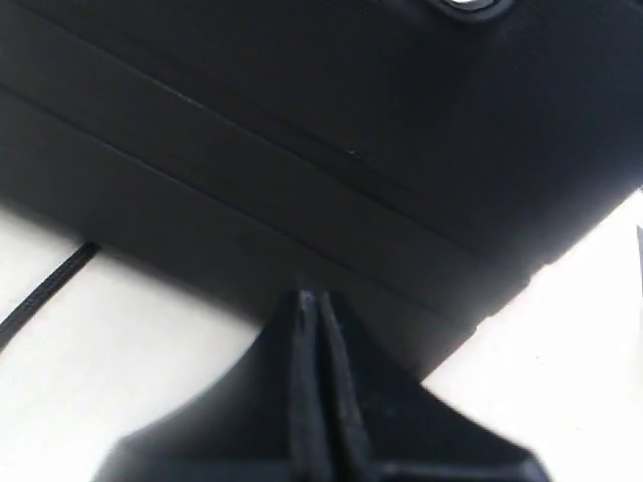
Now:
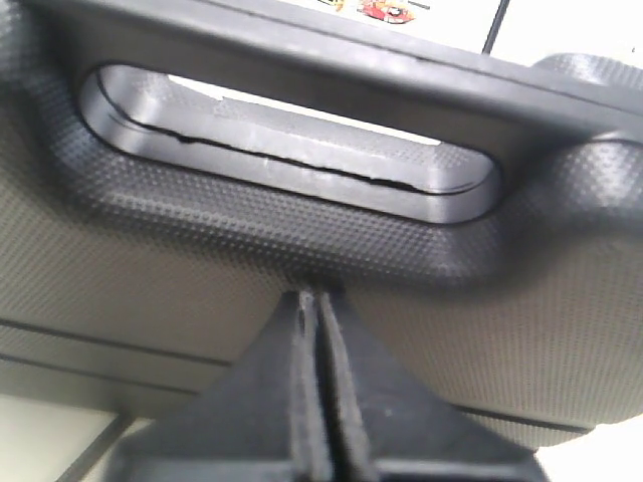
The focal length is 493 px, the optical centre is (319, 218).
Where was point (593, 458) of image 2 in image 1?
[528, 321]
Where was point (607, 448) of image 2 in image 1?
[541, 317]
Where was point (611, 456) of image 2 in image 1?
[542, 323]
